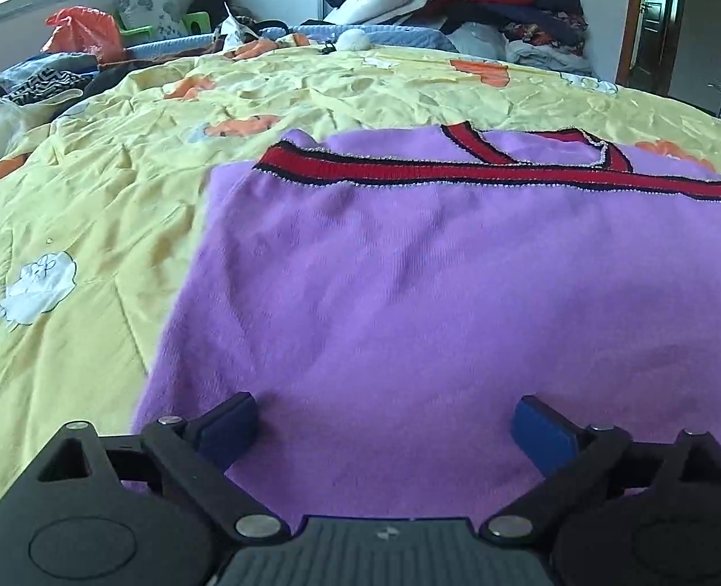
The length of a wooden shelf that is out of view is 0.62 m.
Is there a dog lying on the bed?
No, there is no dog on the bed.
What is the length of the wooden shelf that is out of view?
0.62 m
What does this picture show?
A purple garment with red and black striped trim lies on a yellow patterned bedspread in front of a black two-fingered gripper, with piles of fabric and a red-orange bag in the background.
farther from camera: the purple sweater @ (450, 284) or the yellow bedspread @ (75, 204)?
The yellow bedspread.
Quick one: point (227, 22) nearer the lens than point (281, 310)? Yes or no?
No.
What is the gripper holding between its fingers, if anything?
The gripper's fingers are open and not holding anything.
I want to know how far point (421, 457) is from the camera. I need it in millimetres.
133 millimeters.
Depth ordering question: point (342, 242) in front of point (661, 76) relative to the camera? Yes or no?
Yes.
